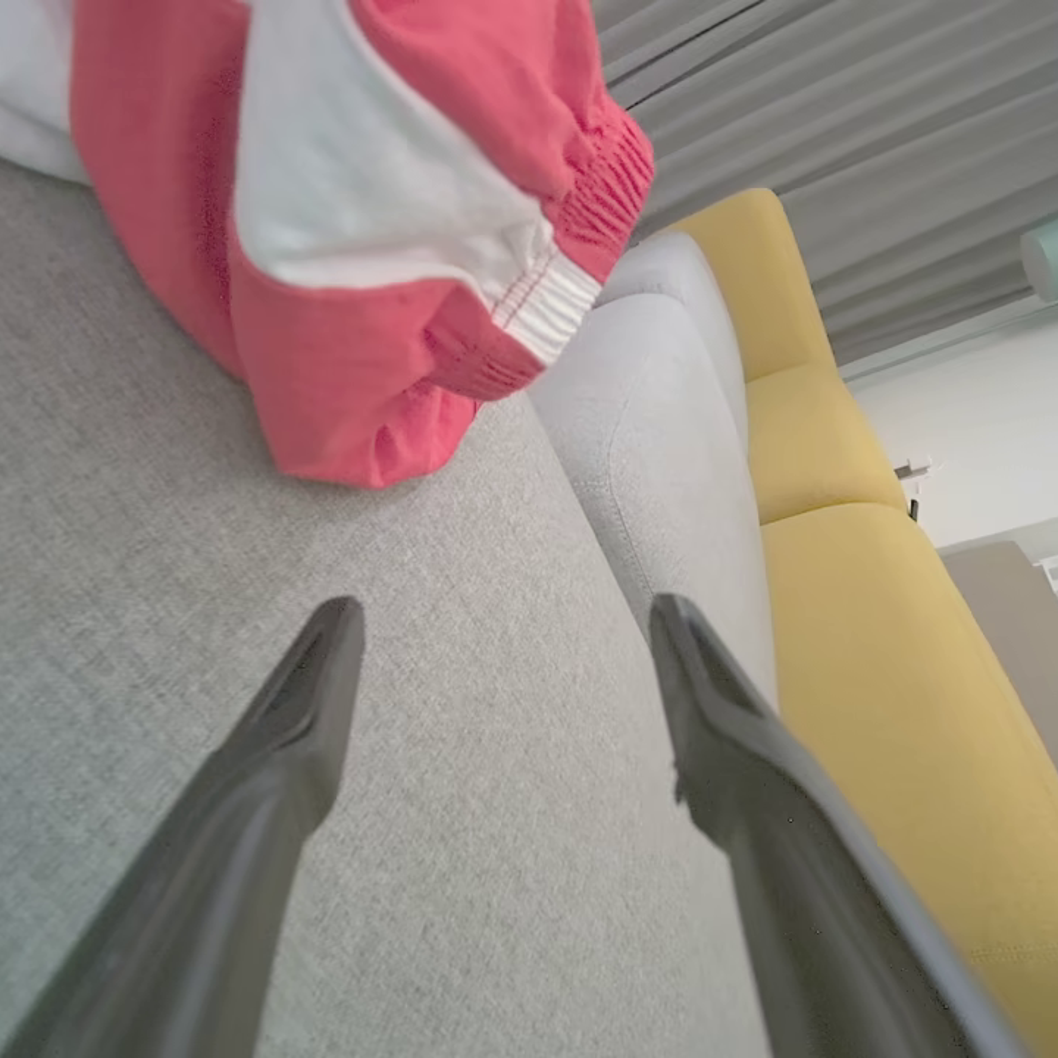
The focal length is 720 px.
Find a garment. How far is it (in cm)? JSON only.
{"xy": [366, 159], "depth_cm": 9.4}
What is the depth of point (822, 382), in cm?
241.4
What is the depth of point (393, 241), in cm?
11.1
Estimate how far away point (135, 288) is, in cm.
16.0
